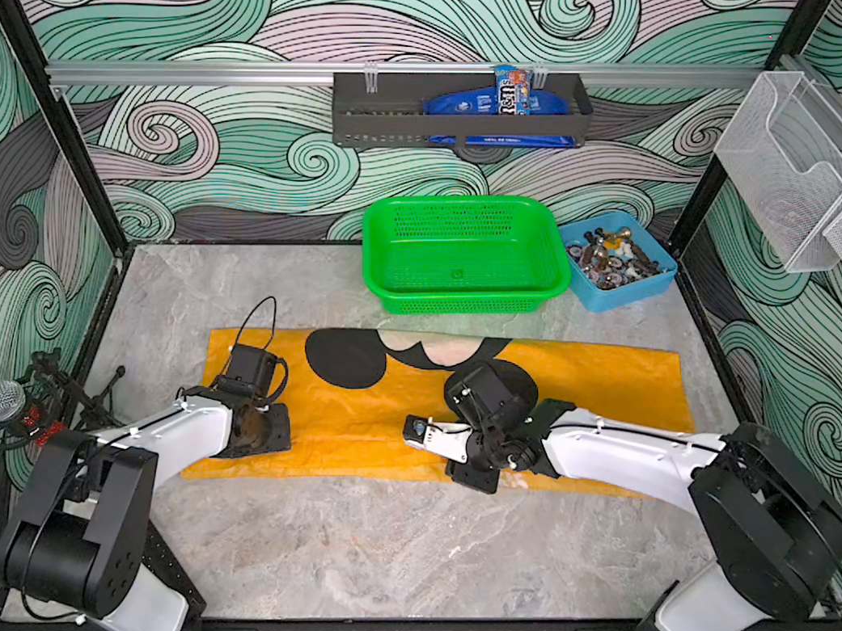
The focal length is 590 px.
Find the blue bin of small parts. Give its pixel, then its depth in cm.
(615, 260), 119.9 cm
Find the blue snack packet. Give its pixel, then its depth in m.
(514, 92), 0.915 m
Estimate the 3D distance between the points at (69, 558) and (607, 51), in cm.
99.8
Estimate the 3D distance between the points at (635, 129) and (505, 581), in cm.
80.2
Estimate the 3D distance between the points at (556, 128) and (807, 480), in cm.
60.6
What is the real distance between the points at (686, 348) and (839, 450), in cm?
27.4
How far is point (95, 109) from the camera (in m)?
1.040
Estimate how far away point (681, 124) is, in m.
1.064
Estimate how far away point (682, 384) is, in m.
1.008
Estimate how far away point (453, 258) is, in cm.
122.2
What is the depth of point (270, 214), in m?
1.233
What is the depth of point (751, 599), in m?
0.476
